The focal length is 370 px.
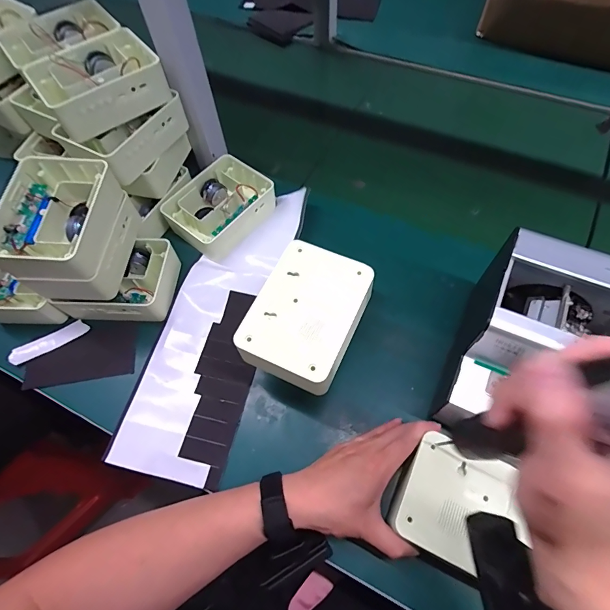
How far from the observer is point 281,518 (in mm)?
324

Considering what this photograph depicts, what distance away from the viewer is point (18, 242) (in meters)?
0.41

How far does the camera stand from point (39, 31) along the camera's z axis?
489 millimetres

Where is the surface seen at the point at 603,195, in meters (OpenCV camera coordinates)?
(0.471, -0.173, 0.579)

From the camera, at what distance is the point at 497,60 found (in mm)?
765

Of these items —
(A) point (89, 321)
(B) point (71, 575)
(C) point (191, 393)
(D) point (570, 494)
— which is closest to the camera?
(D) point (570, 494)

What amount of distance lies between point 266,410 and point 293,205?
0.29m

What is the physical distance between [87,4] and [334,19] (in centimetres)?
47.2

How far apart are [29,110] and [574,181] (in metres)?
0.83

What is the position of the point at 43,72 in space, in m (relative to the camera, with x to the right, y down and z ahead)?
(-0.318, -0.283, 0.462)

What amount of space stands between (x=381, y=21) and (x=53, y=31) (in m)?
0.65

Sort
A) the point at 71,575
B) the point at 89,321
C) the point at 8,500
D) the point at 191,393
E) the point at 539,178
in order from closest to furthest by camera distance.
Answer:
the point at 71,575, the point at 191,393, the point at 89,321, the point at 539,178, the point at 8,500

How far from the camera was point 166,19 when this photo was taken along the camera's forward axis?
0.44m

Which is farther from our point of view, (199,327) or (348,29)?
(348,29)

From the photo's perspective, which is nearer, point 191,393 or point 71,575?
point 71,575

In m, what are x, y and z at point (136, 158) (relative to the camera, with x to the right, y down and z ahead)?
(-0.214, -0.186, 0.478)

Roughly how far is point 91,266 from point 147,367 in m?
0.14

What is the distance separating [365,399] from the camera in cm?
51.6

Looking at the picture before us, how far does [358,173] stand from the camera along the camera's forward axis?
630mm

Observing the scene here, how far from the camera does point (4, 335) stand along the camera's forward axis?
1.598 ft

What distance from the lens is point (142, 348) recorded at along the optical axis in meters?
0.48

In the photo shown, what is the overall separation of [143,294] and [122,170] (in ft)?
0.51

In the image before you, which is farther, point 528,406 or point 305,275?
point 305,275
